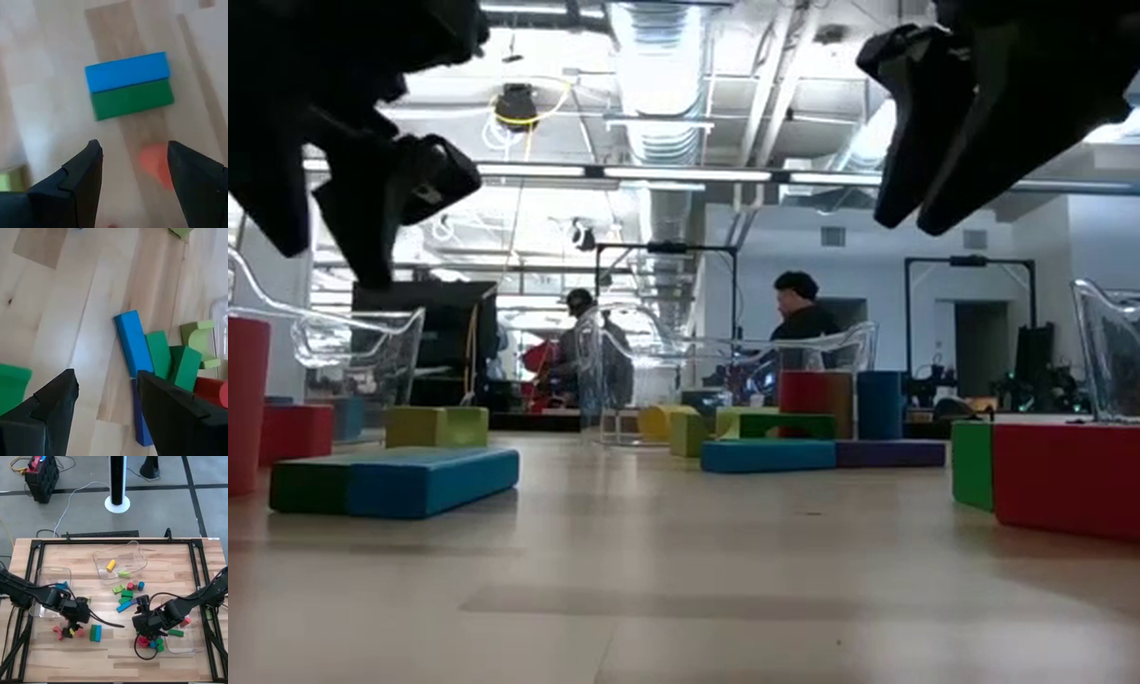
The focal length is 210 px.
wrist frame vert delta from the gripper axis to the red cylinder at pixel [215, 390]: 7cm down.
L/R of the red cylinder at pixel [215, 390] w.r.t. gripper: Right.
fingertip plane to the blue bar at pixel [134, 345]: 12cm.
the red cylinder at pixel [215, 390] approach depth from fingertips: 9cm.
